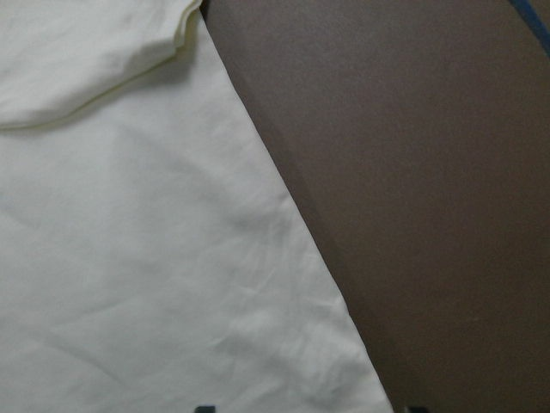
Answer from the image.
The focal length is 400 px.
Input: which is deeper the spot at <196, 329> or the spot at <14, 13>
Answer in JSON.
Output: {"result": "spot at <14, 13>"}
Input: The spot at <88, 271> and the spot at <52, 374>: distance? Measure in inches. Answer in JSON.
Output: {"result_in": 2.2}
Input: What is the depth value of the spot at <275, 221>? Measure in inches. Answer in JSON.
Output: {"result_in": 7.7}
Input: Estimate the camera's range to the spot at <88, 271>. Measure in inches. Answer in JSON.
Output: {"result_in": 8.3}
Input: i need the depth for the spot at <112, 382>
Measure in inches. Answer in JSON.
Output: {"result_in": 7.8}
